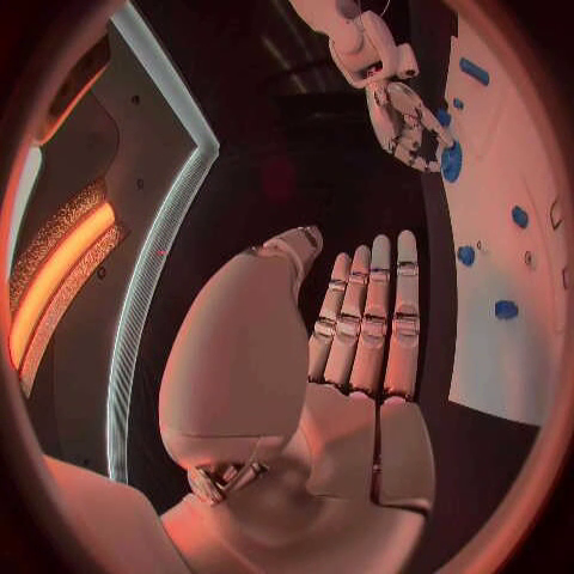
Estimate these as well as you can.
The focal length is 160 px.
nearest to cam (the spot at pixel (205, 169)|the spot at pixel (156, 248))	the spot at pixel (156, 248)
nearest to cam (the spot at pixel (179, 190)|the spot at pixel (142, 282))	the spot at pixel (142, 282)
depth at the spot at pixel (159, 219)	0.942 m
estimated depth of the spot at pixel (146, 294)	0.899 m
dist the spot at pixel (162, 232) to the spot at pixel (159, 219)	0.084 m
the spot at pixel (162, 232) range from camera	0.966 m
